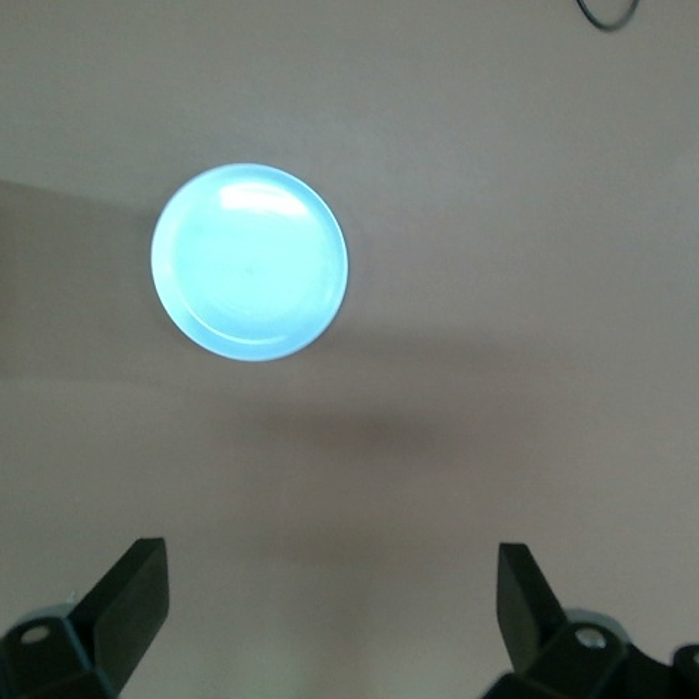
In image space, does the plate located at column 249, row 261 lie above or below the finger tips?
above
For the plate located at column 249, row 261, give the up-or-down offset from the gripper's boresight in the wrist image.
up 10.2 cm
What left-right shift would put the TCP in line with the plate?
left 10.8 cm
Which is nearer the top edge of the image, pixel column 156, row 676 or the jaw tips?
the jaw tips
